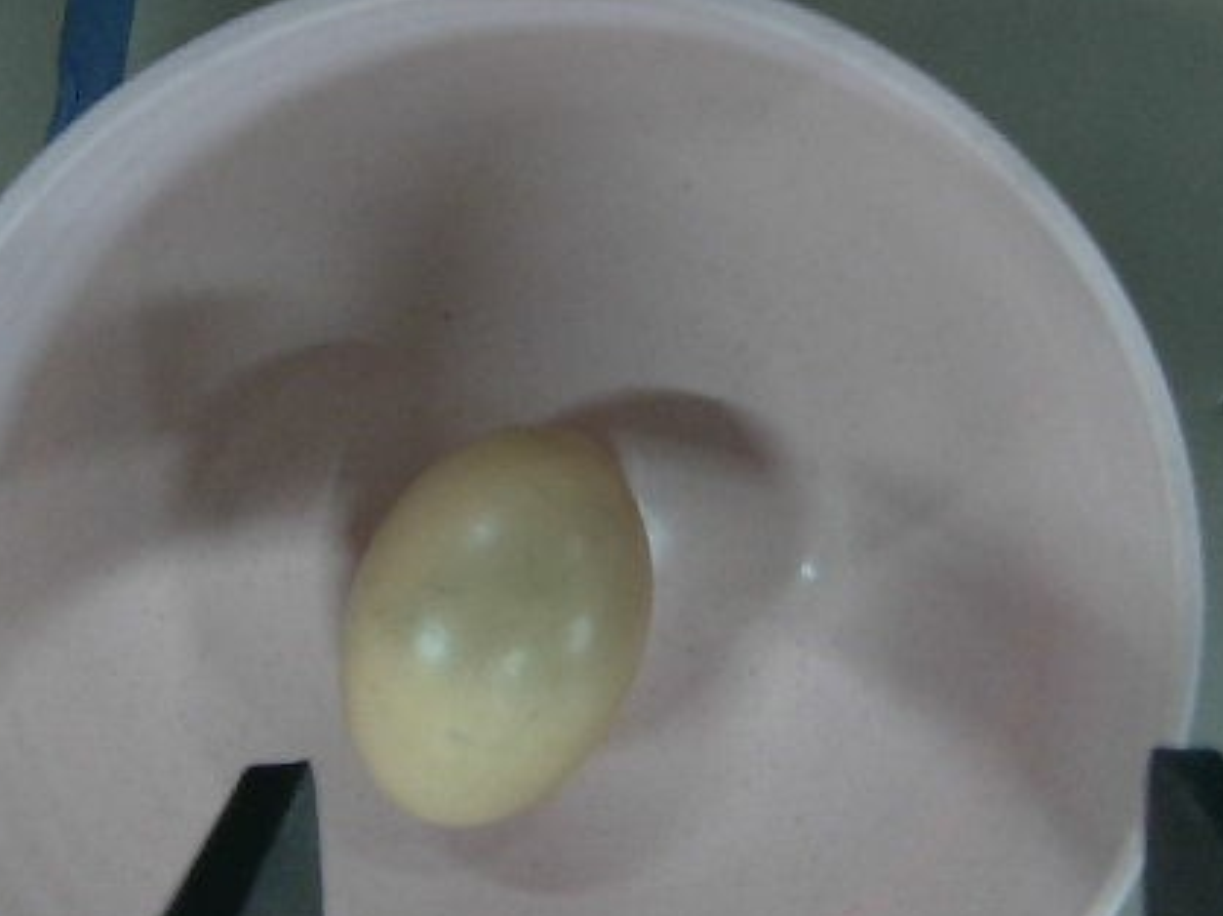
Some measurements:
For my lab report, what is the width of the egg? [millimetres] Number only.

42

What's the distance to the bowl from the camera position? [millimetres] Number only.

195

